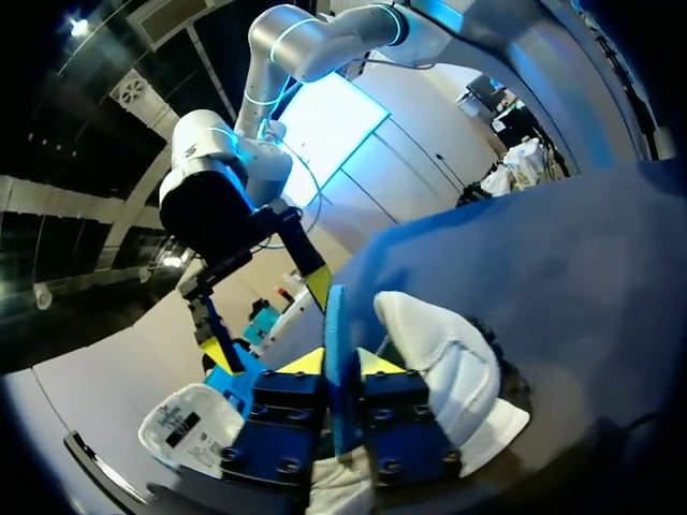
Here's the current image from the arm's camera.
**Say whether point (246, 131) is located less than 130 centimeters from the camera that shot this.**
yes

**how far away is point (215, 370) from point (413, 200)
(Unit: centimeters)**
The distance is about 220.9 centimeters.

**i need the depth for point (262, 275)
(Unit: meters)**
Roughly 2.273 meters from the viewpoint.

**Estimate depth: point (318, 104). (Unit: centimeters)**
Depth: 136.0 centimeters.

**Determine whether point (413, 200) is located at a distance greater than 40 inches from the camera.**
yes

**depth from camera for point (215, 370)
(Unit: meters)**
It's 0.432 meters away.

